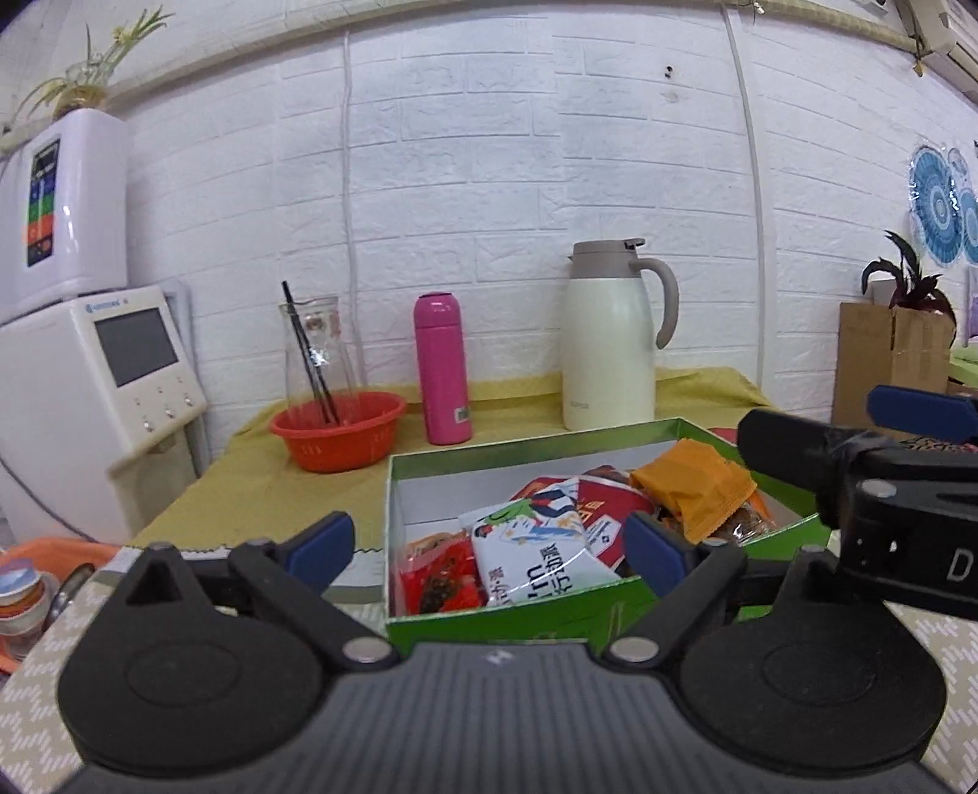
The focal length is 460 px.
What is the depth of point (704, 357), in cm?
70.9
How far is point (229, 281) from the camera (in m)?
0.600
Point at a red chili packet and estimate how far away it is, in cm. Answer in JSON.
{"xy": [436, 576], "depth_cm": 25.6}
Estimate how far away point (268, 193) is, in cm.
57.2
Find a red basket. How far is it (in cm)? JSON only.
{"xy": [339, 431], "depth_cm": 48.7}
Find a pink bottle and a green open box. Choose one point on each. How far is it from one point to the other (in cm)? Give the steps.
Pink bottle: pixel (440, 369), depth ≈ 58.4 cm
Green open box: pixel (519, 617), depth ≈ 19.4 cm
Gap in the image plane ≈ 17.0 cm
Depth gap = 58.4 - 19.4 = 39.0 cm
Straight-line distance = √(gap in the image plane² + depth gap²) = √(17.0² + 39.0²) = 42.5 cm
